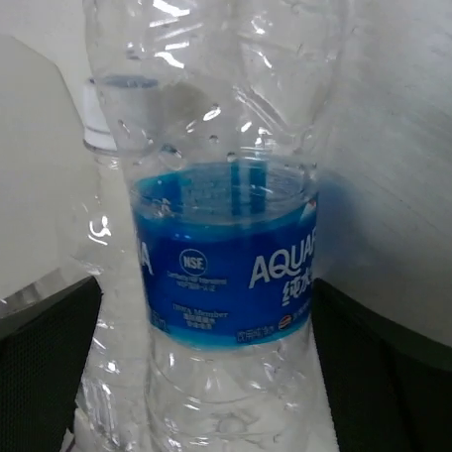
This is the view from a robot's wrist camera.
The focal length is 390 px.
The off-center distance of the blue-labelled bottle at pixel (x=221, y=263) from the gripper centerline is 7 mm to the right.
